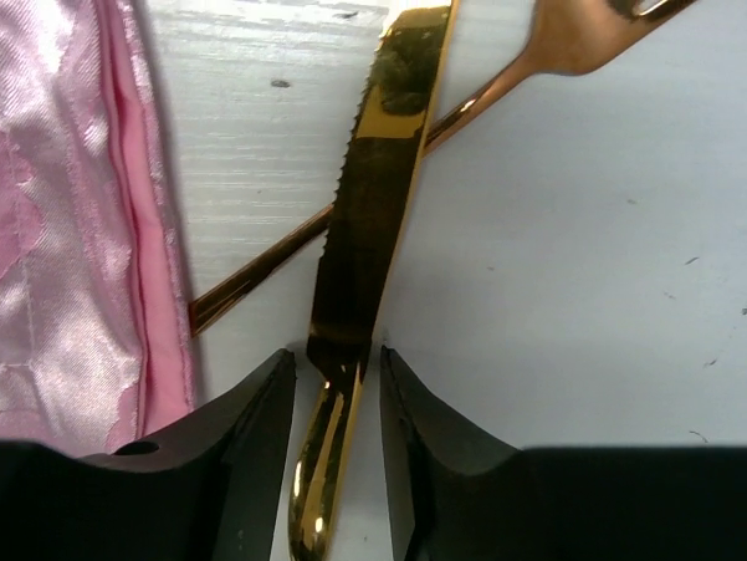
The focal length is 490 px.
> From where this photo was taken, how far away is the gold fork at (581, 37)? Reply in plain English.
Roughly 0.110m from the viewpoint.
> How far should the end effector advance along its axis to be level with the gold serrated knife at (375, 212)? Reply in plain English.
I'd say 0.018m.
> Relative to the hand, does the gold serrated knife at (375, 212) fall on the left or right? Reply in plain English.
Right, as far as I can tell.
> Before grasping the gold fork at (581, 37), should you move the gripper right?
yes
